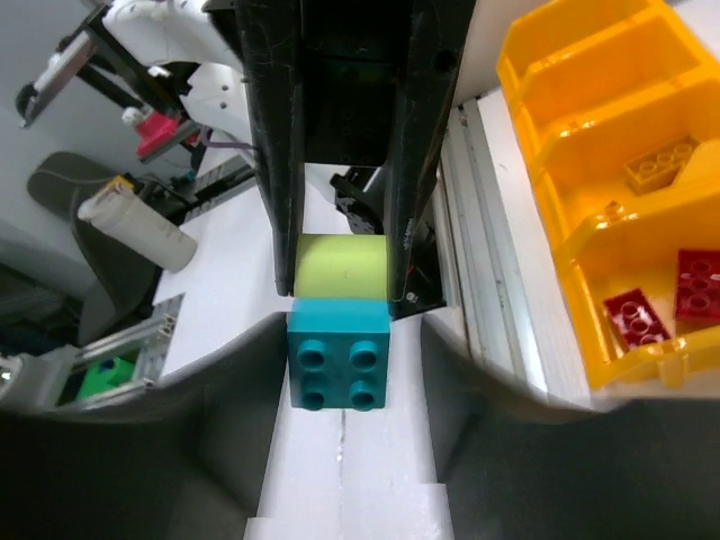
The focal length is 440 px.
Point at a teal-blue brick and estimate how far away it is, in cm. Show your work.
Position in the image: (339, 338)
Opposite edges: (339, 299), (339, 407)
Apparent size = 407 − 299 = 108 px
Physical size ≈ 3.5 cm
Depth = focal length × physical size ÷ apparent size = 440 × 3.5 ÷ 108 = 14.3 cm
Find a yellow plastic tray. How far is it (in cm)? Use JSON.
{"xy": [611, 84], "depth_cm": 50.6}
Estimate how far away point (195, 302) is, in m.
0.77
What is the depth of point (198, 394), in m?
0.08
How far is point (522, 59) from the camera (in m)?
0.61
